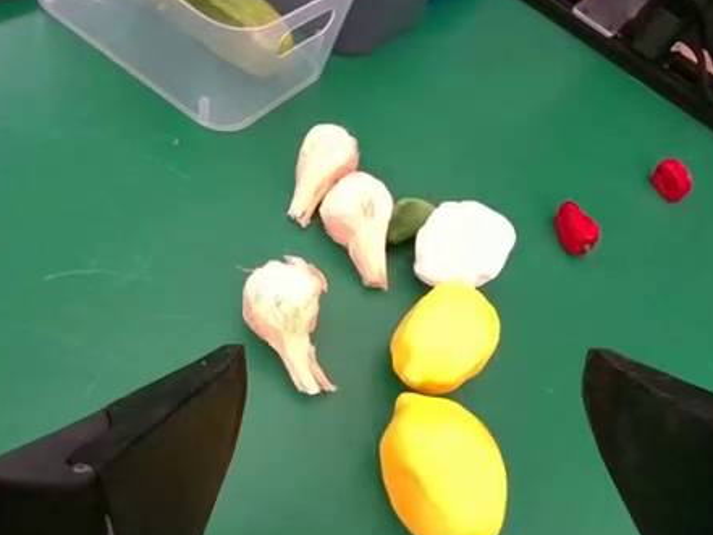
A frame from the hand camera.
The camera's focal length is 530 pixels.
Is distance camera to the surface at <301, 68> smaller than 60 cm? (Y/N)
Y.
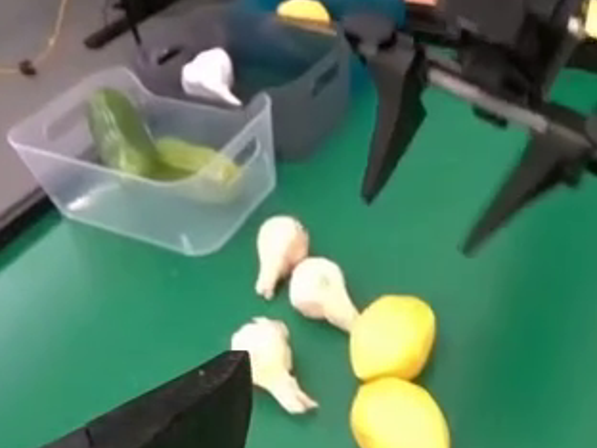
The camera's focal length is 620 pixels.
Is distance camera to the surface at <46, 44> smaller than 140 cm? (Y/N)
N.
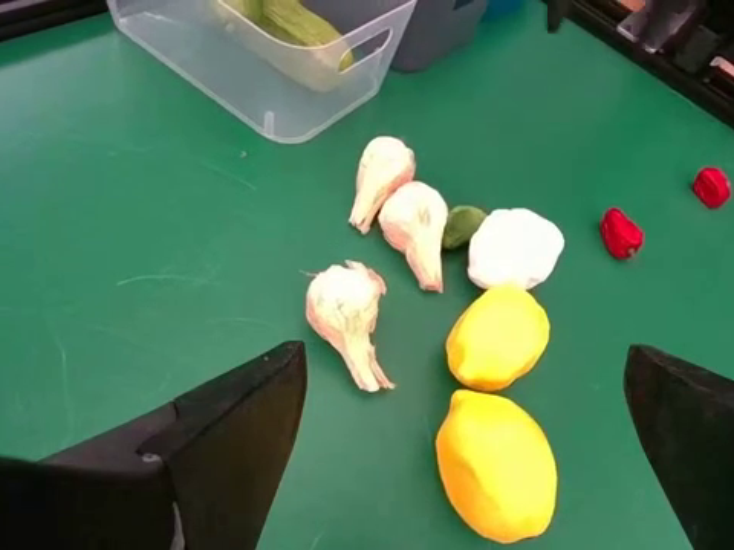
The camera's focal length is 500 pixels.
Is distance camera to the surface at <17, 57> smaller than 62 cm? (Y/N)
Y.
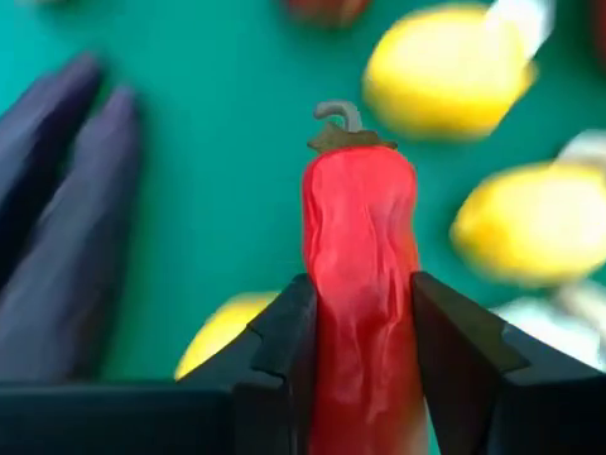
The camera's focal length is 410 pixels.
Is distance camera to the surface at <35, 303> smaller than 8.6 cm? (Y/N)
N.
